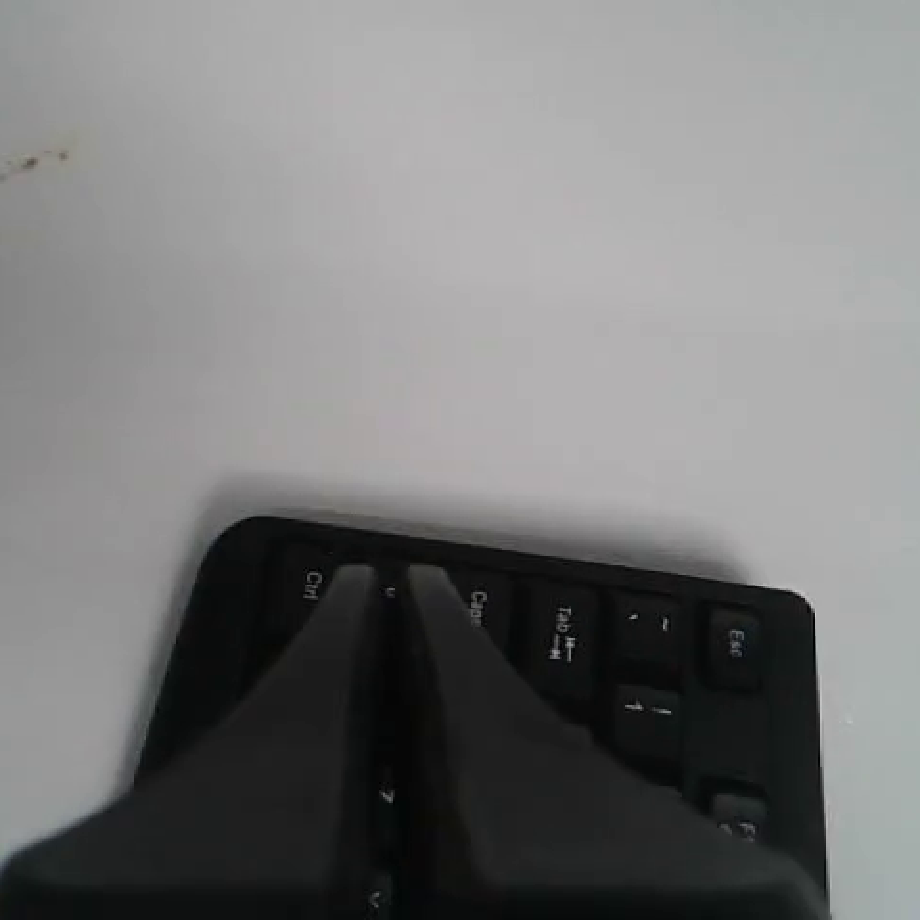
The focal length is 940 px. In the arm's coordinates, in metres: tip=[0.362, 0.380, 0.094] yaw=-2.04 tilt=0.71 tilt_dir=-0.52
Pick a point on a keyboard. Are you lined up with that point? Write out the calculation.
Keyboard: pixel (689, 675)
Where the gripper would land if lowered vertically: (355, 724)
Offset right in the picture ≈ 0.071 m
Offset up in the picture ≈ 0.011 m
Picture right, in the arm's axes = (cos(yaw), sin(yaw)) = (cos(-2.04), sin(-2.04)) = (-0.452, -0.892)
Picture up, in the arm's axes = (-sin(yaw), cos(yaw)) = (0.892, -0.452)
Move = offset right × picture right + offset up × picture up = 0.071 × (-0.452, -0.892) + 0.011 × (0.892, -0.452) = (-0.022, -0.068) m
Target = tip + move = (0.362, 0.380) + (-0.022, -0.068) = (0.340, 0.312) m
Distance to move = √((-0.022)² + (-0.068)²) = 0.071 m
Lined up (within 0.02 m)? 0.071 ≥ 0.02, so no
